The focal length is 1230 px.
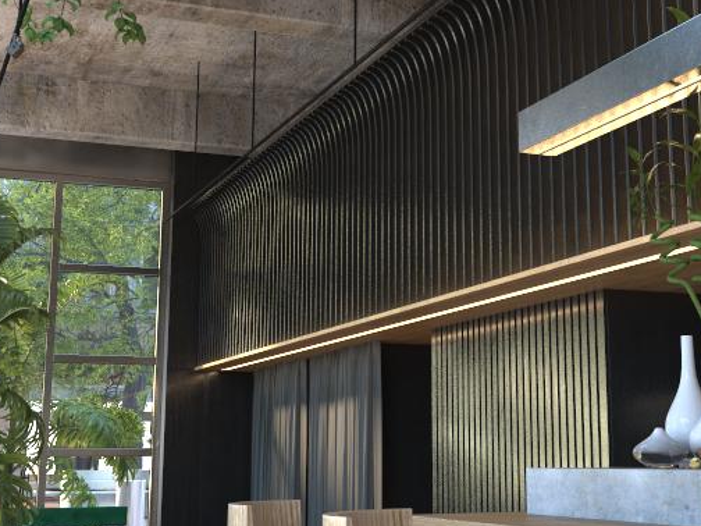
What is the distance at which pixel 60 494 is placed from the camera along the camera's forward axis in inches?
436

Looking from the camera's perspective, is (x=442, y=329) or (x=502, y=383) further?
(x=442, y=329)

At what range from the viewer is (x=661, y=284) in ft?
18.9

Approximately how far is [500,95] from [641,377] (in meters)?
1.52

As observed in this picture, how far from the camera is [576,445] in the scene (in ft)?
19.9

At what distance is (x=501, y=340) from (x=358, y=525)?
13.3ft

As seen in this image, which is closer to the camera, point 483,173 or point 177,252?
point 483,173

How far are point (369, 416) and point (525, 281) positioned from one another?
10.2ft

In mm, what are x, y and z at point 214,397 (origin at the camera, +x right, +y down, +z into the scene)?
(-1221, 1212, 11426)

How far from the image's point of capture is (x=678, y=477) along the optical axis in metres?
3.41

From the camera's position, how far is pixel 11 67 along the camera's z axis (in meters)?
10.4

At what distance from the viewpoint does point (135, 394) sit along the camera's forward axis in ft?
37.4

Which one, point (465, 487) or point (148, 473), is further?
point (148, 473)

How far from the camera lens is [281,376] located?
10473 mm

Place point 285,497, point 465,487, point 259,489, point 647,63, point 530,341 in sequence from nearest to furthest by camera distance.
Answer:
point 647,63, point 530,341, point 465,487, point 285,497, point 259,489

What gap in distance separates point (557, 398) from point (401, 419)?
2.57 m

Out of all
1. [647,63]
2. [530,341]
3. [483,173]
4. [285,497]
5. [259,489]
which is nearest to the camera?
[647,63]

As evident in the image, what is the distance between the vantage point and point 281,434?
10405 mm

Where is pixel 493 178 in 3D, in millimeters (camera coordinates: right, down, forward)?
(693, -409, 5958)

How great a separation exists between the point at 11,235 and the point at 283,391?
337cm

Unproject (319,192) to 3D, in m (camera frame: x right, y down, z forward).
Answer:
(-0.21, -0.48, 8.46)

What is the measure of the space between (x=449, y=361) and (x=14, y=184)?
17.7 ft

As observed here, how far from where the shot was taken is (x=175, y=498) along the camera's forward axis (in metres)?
11.2
